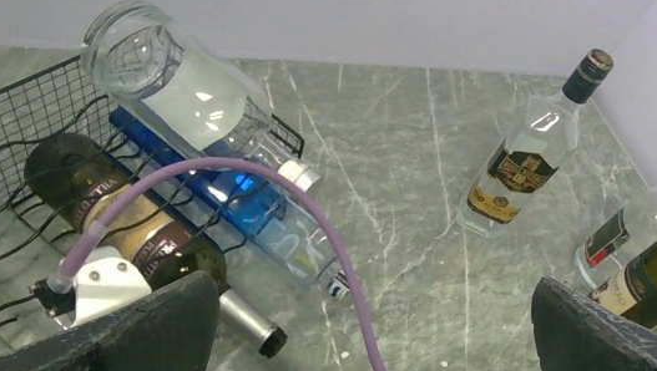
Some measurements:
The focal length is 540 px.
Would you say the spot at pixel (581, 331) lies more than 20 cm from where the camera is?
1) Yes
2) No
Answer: 2) No
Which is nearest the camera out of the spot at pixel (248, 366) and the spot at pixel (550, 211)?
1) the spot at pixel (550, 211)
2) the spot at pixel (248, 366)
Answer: 2) the spot at pixel (248, 366)
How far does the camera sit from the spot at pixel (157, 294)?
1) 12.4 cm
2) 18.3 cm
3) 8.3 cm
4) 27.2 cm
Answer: 1) 12.4 cm
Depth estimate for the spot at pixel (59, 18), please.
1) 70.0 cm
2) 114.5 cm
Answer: 1) 70.0 cm
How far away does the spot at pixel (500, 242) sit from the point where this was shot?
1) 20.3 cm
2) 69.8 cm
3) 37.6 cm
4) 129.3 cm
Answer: 2) 69.8 cm
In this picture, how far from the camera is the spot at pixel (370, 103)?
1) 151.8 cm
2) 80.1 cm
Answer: 2) 80.1 cm
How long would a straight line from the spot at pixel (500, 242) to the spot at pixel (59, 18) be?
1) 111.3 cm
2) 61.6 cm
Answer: 2) 61.6 cm
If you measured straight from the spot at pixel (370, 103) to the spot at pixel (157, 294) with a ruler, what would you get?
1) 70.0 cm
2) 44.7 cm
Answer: 1) 70.0 cm
